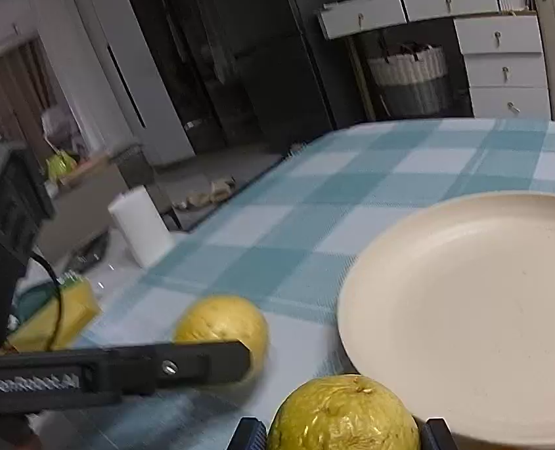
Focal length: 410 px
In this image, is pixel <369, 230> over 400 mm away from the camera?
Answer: No
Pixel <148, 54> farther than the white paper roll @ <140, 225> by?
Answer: The gap is 2020 mm.
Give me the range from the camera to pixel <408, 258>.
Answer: 251 mm, roughly.
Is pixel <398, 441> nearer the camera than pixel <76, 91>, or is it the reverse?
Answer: Pixel <398, 441> is the nearer one.
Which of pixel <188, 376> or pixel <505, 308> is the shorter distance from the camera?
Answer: It's pixel <188, 376>.
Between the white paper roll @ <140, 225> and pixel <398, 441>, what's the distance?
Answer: 615 mm
